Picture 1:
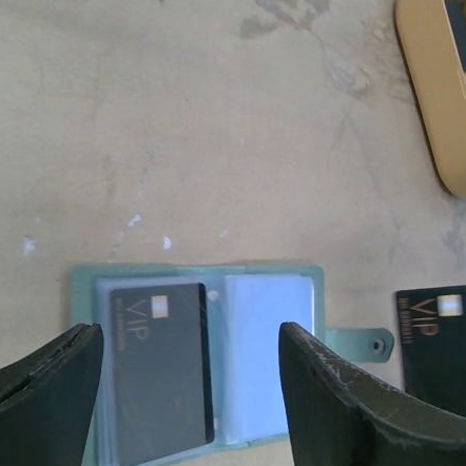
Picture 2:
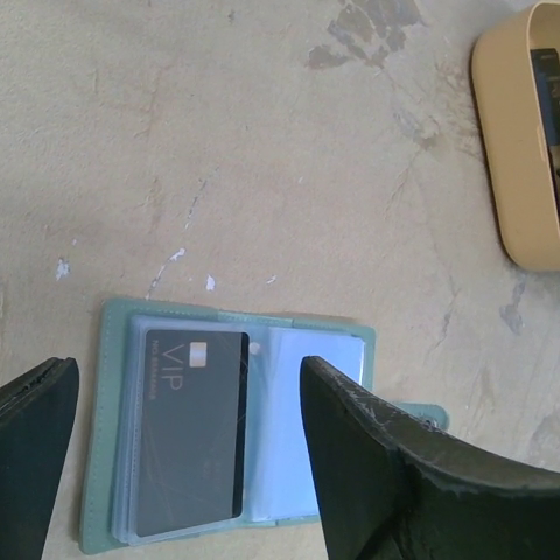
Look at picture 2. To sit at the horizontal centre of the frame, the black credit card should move right.
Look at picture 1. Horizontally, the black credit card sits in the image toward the left.
